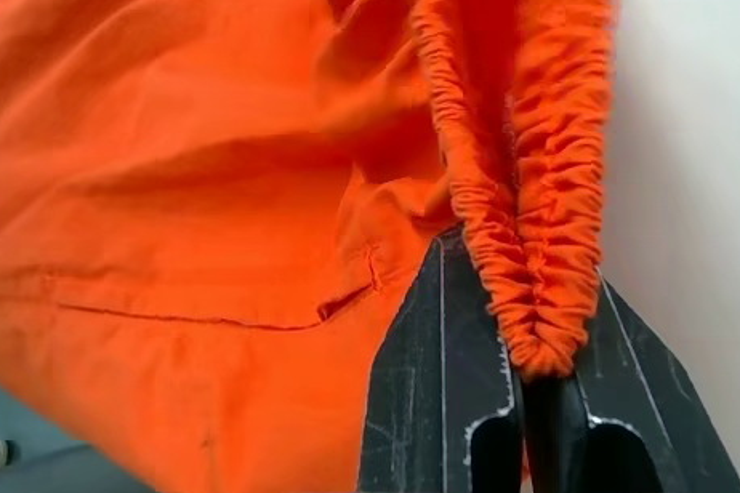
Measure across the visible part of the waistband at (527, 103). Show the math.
True size ~ 2.1 cm
Endpoints: (430, 103), (609, 103)
Apparent size = 609 - 430 = 179 px
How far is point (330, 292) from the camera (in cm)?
13.6
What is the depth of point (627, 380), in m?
0.06
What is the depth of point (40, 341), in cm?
16.1
